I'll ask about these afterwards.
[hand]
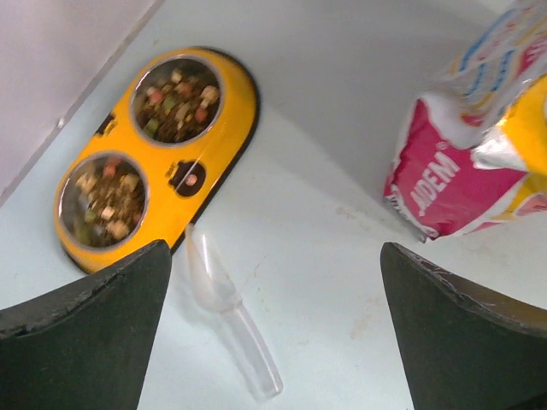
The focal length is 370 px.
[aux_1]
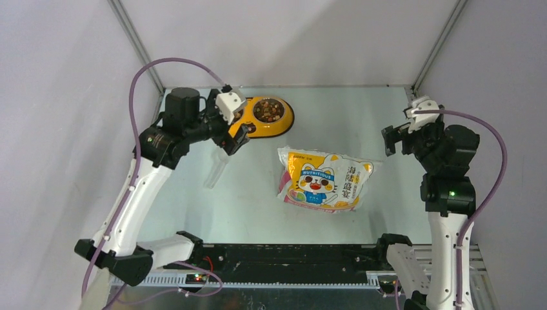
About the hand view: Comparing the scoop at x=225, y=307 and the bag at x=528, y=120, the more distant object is the scoop.
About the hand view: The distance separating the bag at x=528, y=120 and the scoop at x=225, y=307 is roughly 38.5 cm.
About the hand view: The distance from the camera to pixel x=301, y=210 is 48.3 cm.
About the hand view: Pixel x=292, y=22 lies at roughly 54.3 cm from the camera.
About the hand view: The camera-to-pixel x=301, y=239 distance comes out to 47.6 cm.
